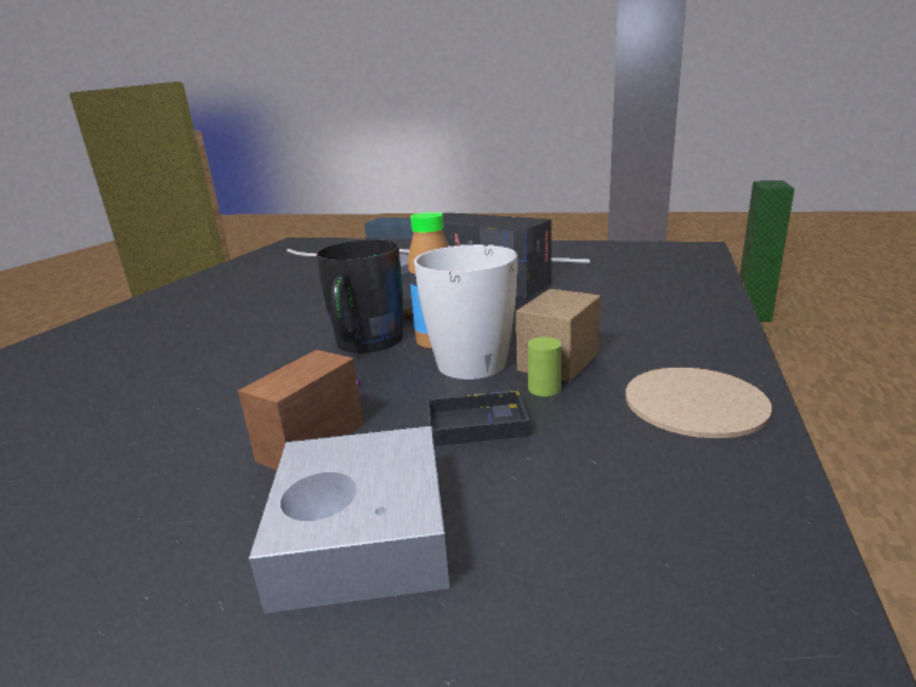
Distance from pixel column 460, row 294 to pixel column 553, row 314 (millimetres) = 80
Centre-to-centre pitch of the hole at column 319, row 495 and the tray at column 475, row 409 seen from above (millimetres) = 147
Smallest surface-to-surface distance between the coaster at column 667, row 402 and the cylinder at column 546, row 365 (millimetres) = 51
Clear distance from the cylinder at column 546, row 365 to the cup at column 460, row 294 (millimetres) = 29
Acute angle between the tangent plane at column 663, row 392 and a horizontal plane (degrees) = 0
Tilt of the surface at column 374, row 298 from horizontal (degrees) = 88
